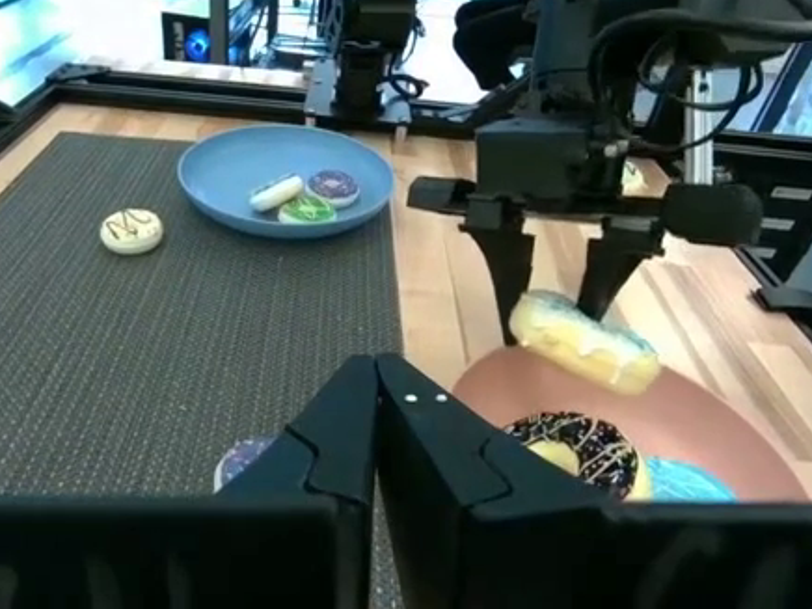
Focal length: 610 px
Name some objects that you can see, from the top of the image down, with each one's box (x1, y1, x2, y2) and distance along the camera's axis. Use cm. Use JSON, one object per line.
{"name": "blue plate", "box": [179, 125, 393, 238], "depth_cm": 59.6}
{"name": "purple frosted donut", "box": [305, 169, 359, 209], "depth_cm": 57.1}
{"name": "white frosted donut", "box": [250, 175, 304, 212], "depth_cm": 53.4}
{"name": "green frosted donut", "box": [277, 196, 335, 223], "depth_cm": 52.3}
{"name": "white frosted donut", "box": [99, 209, 164, 255], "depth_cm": 48.7}
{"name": "chocolate sprinkled donut", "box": [505, 412, 641, 499], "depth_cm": 28.0}
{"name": "blue frosted donut", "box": [646, 456, 738, 503], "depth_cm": 30.4}

